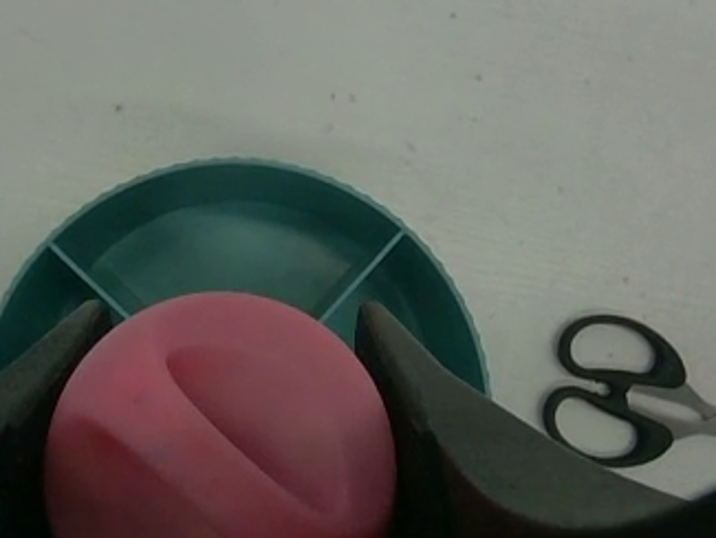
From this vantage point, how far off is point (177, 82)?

Approximately 13.4 in.

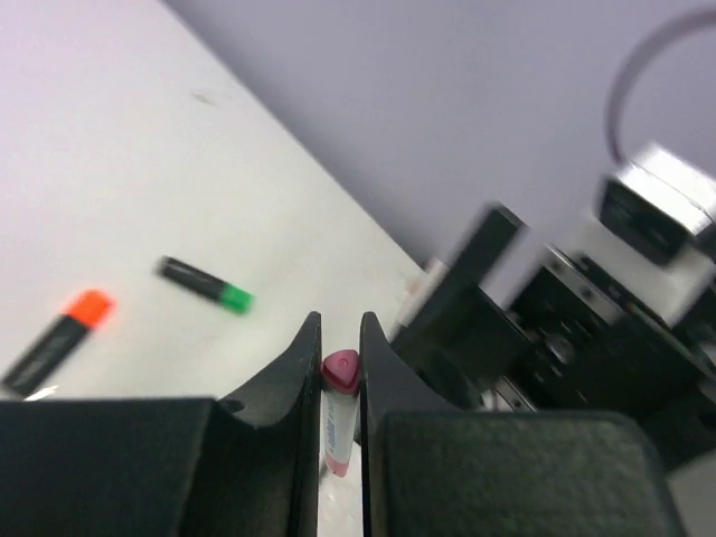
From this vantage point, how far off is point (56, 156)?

Approximately 18.1 in.

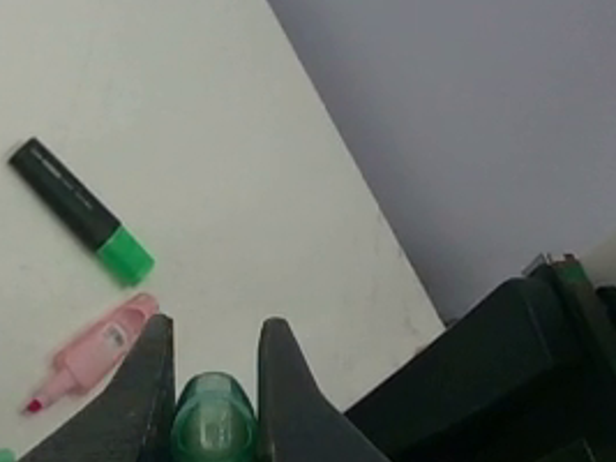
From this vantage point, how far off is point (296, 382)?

Approximately 4.4 in.

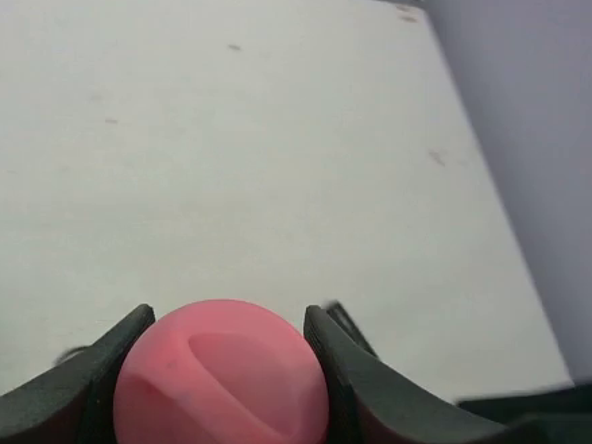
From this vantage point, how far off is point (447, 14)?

Approximately 35.1 in.

